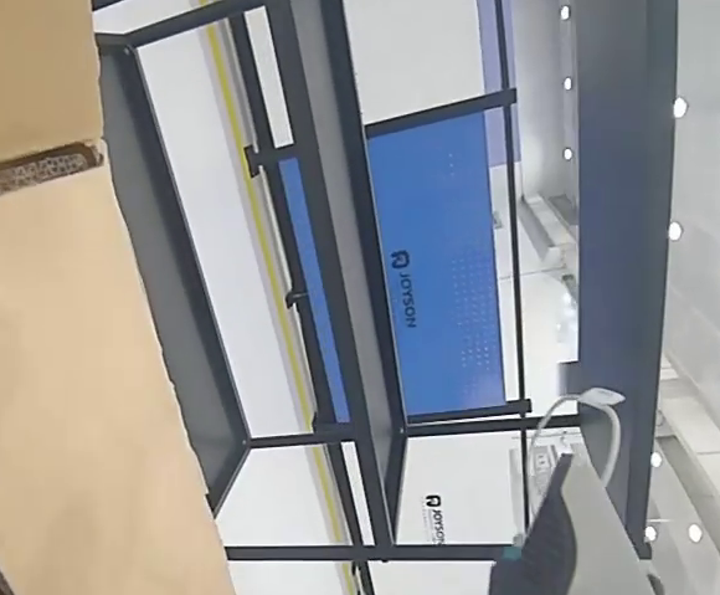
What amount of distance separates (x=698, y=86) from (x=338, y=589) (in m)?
4.779

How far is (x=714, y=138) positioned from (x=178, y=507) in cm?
604.4

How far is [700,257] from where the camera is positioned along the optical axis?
565.7cm

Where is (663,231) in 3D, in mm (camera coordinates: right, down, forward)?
(305, -63, 673)

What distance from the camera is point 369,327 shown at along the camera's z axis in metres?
0.937

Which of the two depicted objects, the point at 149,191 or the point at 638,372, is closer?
the point at 638,372

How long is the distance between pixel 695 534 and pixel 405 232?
13.597 feet

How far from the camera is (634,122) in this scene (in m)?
0.677

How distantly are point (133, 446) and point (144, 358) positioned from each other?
0.034 metres

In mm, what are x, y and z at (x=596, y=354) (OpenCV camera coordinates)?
(344, 86, 926)

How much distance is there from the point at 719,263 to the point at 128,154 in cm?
566.1

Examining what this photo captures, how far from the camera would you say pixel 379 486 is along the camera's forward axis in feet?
2.747

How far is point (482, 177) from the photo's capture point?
2.820m

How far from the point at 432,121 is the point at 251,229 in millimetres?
901

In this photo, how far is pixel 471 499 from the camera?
3536 mm

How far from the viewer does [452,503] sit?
3537 mm

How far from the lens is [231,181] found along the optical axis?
271.0cm

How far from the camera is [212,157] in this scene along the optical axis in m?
2.533

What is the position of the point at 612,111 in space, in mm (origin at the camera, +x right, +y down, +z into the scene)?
(279, -203, 764)
